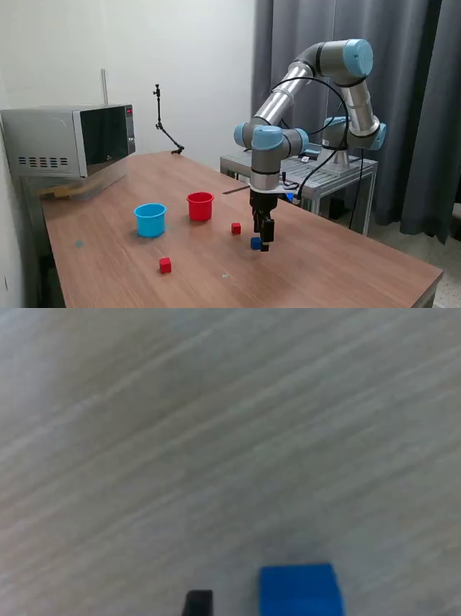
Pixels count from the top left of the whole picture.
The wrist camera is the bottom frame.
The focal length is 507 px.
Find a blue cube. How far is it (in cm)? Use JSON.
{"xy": [301, 595], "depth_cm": 15.6}
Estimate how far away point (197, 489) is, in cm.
17.6
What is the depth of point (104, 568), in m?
0.18
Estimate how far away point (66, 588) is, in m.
0.18
